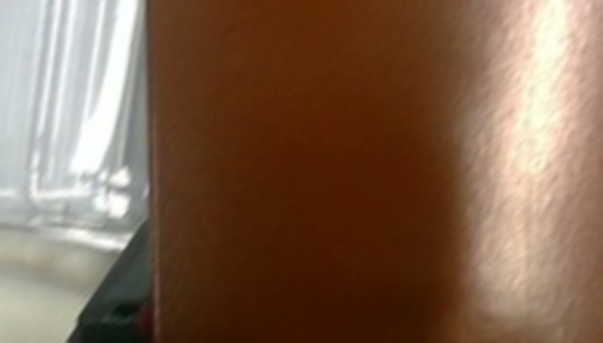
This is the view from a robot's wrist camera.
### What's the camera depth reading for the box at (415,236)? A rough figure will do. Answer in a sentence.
Relative to the camera, the box at (415,236) sits at a depth of 68 mm.

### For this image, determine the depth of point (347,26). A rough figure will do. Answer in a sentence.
Looking through the camera, point (347,26) is about 69 mm away.

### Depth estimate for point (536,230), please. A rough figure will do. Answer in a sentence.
Point (536,230) is at a depth of 68 mm.

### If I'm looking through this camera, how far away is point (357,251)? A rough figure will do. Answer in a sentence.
In this image, the depth of point (357,251) is roughly 68 mm.

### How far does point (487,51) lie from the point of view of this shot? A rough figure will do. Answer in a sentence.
In camera coordinates, point (487,51) has a depth of 68 mm.

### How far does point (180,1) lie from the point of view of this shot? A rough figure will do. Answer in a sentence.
The depth of point (180,1) is 69 mm.

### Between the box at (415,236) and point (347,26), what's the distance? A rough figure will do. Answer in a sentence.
The distance separating the box at (415,236) and point (347,26) is roughly 22 mm.

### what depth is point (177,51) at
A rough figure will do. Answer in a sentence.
Looking through the camera, point (177,51) is about 69 mm away.

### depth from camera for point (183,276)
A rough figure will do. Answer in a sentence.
The estimated depth of point (183,276) from the camera is 69 mm.

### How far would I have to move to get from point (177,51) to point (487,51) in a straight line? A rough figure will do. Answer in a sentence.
The distance from point (177,51) to point (487,51) is 31 mm.

